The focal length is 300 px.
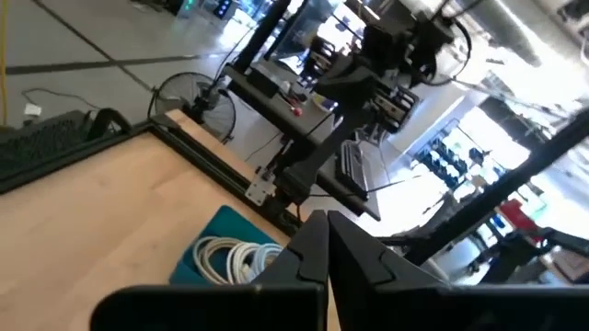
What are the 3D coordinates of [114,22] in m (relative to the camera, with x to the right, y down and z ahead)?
(-1.850, -1.485, 2.988)

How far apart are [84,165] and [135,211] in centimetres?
12.3

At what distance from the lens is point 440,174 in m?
4.036

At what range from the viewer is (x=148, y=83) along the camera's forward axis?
101.31 inches

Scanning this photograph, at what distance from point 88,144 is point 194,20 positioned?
5108 millimetres

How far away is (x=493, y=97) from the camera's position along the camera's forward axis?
370.1cm

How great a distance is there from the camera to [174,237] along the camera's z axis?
21.52 inches

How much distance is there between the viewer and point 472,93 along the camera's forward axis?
3.798 meters

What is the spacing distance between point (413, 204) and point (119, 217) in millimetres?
3989

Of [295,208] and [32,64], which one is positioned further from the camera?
[32,64]

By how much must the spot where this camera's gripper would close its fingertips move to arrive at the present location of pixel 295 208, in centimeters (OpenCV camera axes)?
(-1.3, 9.8, 77.6)

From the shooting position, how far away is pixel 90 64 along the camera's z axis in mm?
2236

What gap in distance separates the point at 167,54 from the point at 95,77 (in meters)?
1.226

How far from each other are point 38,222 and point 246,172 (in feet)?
1.666

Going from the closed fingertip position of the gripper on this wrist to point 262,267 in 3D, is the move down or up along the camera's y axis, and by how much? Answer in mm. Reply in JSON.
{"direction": "down", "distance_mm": 147}

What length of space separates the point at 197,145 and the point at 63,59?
6.636ft

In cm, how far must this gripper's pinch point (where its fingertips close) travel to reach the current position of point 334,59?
36.1

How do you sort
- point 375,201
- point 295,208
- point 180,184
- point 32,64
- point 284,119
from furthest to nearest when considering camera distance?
point 32,64 > point 375,201 > point 284,119 > point 295,208 > point 180,184

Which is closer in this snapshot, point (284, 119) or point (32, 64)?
point (284, 119)

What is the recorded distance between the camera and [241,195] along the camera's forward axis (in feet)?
2.504

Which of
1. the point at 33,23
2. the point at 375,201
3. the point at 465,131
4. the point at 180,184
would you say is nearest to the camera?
the point at 180,184

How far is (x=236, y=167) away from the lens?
84.9 centimetres

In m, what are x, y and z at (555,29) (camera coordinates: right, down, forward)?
(2.556, -1.375, 2.918)

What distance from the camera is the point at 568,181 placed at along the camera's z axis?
3.351m

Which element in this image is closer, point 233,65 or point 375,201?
point 233,65

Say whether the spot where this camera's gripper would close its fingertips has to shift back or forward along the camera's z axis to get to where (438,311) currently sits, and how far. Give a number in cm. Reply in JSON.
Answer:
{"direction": "back", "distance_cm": 7.3}

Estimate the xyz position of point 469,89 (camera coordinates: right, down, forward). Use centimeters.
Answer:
(222.0, -101.8, 379.5)
